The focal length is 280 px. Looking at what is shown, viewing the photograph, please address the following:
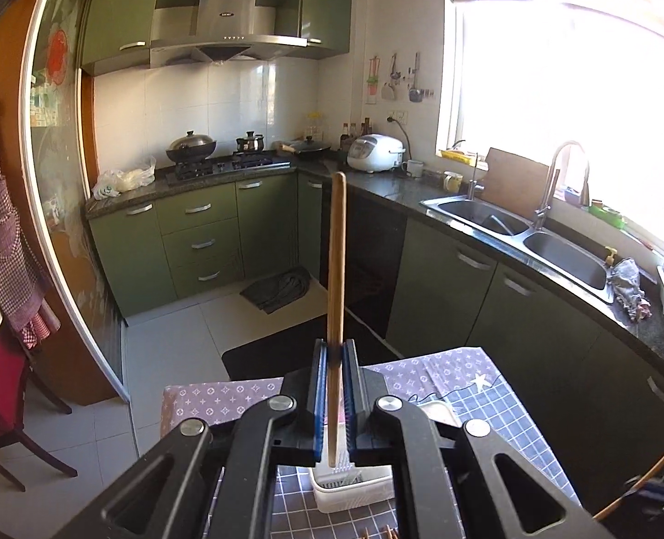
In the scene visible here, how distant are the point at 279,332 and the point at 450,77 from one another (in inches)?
69.39

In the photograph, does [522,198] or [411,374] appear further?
[522,198]

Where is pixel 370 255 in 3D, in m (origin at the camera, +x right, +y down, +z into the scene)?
(0.178, -0.068, 1.313)

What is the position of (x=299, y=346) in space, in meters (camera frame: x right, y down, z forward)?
(-0.170, 0.406, 1.452)

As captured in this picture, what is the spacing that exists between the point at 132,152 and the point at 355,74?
1628mm

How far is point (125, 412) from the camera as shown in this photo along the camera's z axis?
0.95 m

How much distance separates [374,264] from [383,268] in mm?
63

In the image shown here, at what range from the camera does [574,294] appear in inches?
21.81

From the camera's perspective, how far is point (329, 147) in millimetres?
1826

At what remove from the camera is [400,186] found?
130.4 cm

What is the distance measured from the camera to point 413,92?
140.2cm

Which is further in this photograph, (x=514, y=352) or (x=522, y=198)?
(x=522, y=198)

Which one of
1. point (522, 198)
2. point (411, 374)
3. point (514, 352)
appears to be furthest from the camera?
point (522, 198)

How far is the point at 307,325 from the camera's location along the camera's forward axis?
1597 millimetres

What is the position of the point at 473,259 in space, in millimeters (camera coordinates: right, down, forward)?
(461, -35, 838)

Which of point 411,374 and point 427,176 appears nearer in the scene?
point 411,374

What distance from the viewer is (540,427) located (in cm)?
67.6

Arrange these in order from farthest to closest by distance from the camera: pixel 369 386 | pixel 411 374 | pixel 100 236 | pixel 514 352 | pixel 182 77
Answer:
pixel 182 77 > pixel 100 236 > pixel 514 352 > pixel 411 374 > pixel 369 386

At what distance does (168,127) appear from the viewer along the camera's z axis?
59.46 inches

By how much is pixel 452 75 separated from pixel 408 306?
52.05 inches

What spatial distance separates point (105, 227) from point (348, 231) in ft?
4.28

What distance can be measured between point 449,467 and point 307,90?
95.62 inches

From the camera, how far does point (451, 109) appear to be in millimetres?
1332
